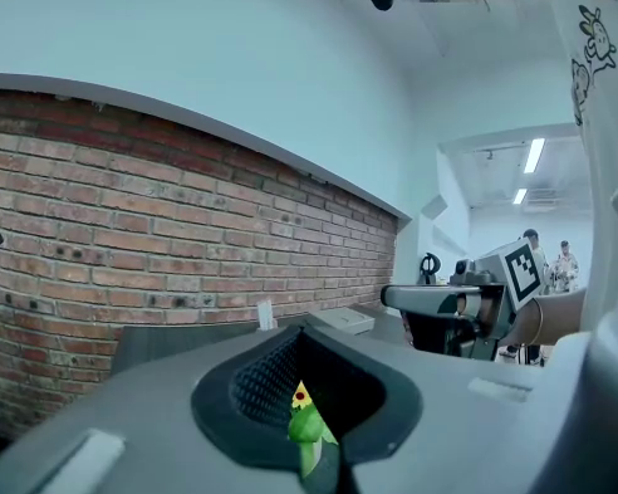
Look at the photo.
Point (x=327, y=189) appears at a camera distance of 94.6 cm.
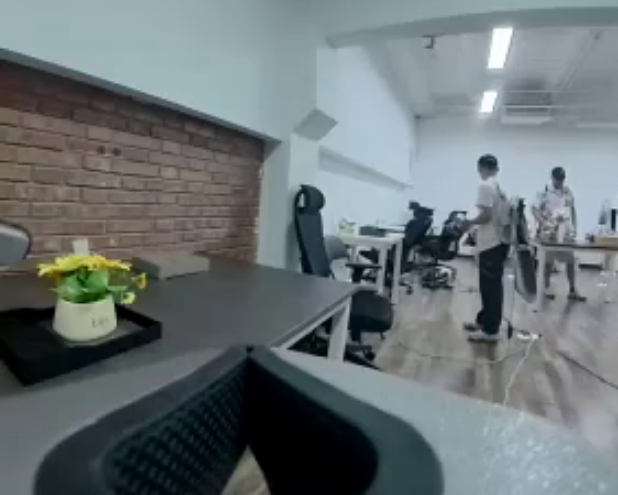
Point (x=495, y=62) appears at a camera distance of 327.9 cm.
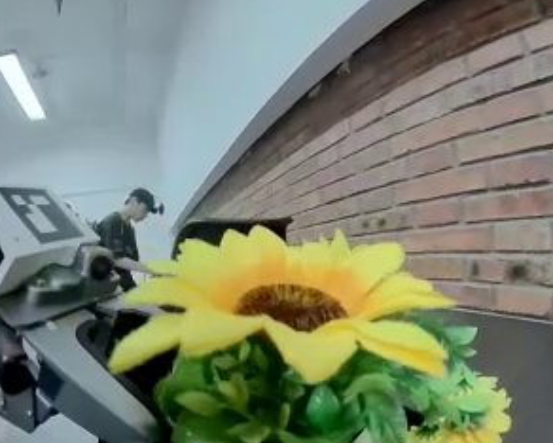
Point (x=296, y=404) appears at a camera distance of 5.5 cm.
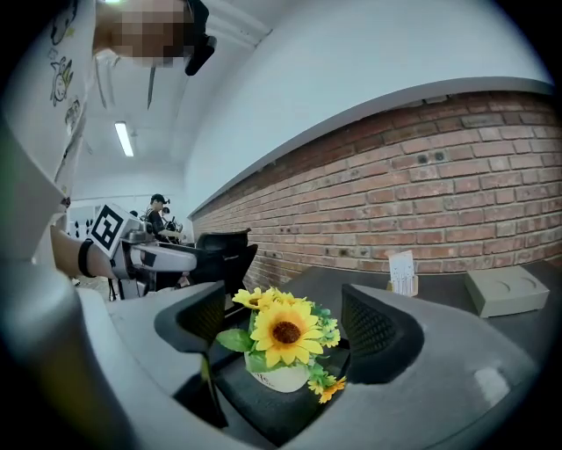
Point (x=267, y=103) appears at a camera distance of 66.2 cm.
